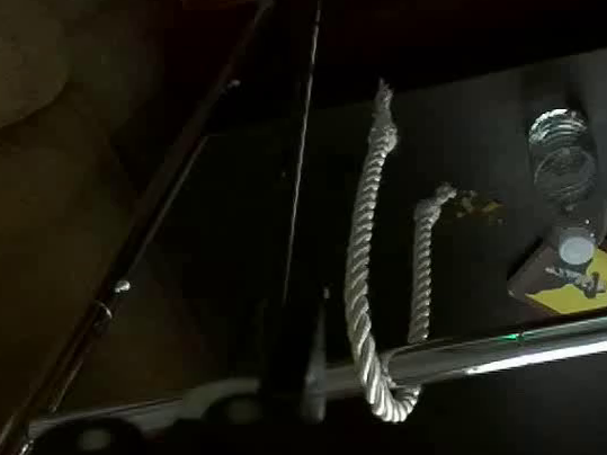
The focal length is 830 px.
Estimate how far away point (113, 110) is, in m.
1.040
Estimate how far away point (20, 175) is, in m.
0.879
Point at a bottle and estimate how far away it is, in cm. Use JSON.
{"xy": [563, 143], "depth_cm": 75.1}
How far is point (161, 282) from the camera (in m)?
1.027
